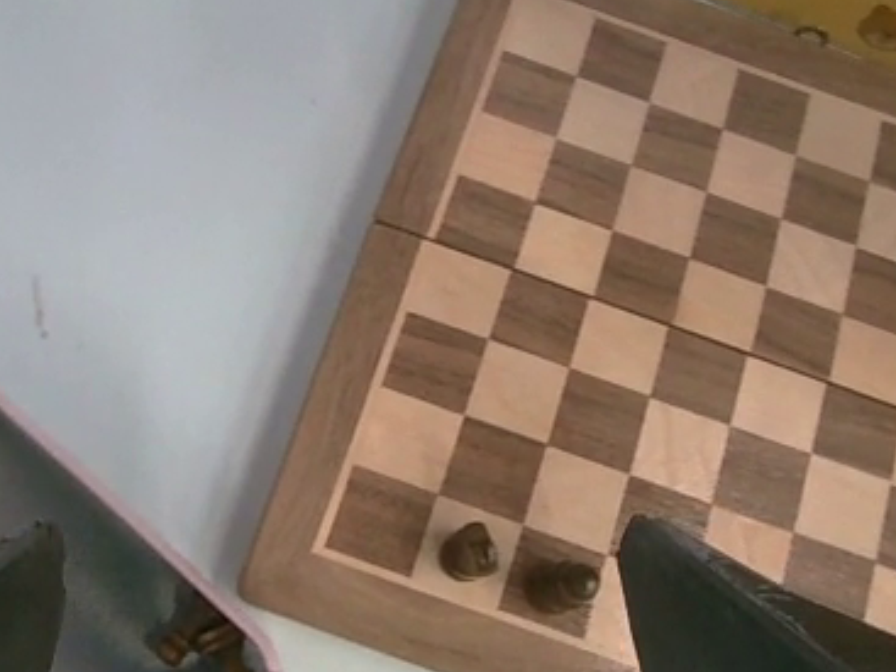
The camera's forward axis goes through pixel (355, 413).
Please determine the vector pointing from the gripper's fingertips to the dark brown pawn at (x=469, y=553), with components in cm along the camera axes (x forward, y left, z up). (13.4, -3.6, -2.4)
